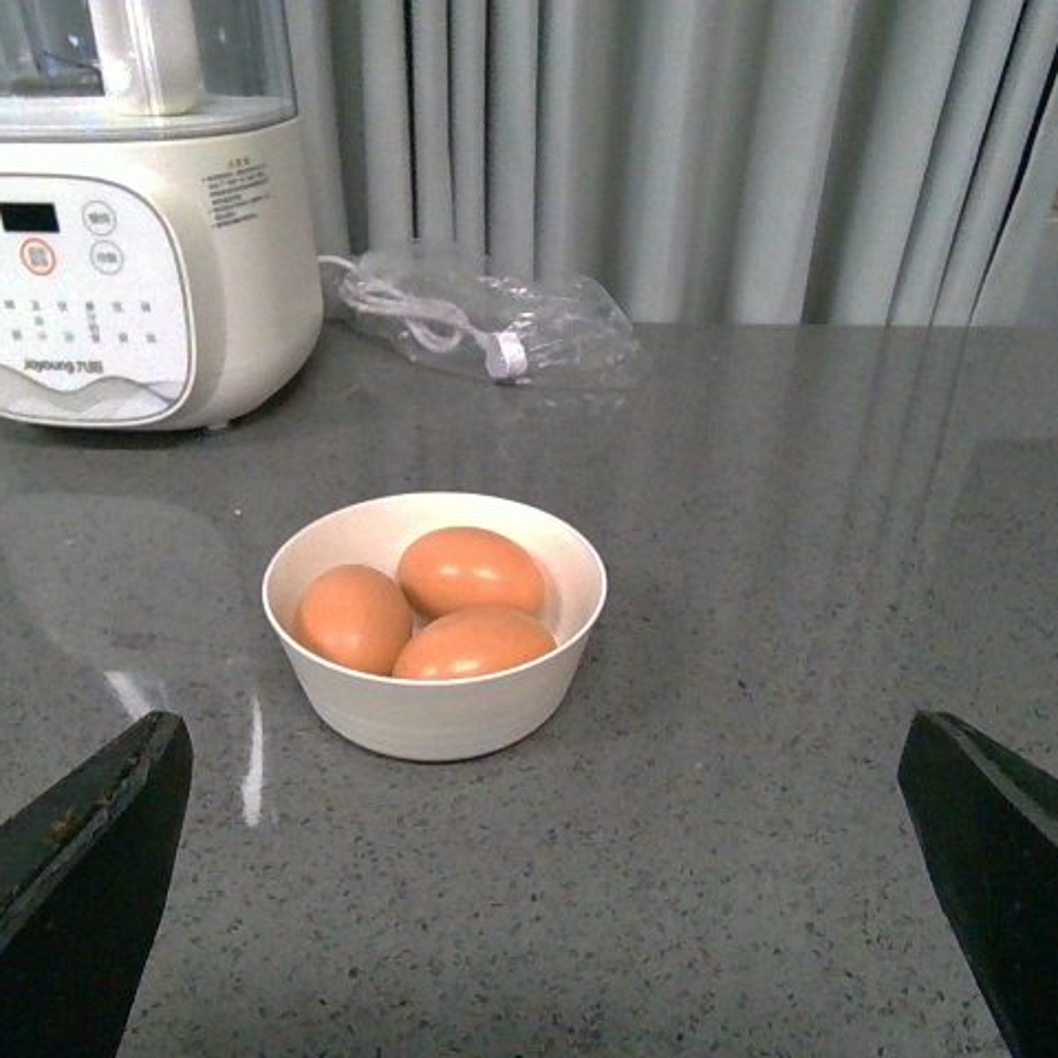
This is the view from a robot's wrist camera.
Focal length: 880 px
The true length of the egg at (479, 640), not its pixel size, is five centimetres.
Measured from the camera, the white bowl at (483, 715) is twenty-eight centimetres away.
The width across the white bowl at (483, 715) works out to eleven centimetres.
